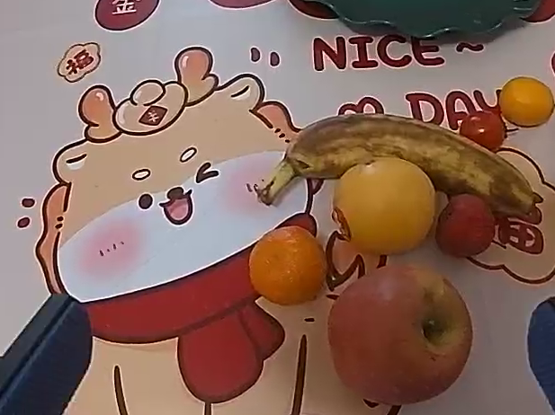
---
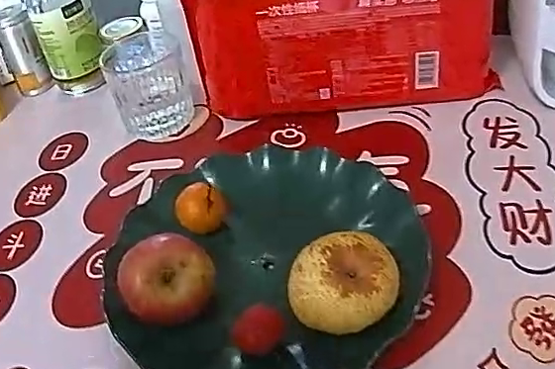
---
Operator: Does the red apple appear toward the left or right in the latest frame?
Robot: Left.
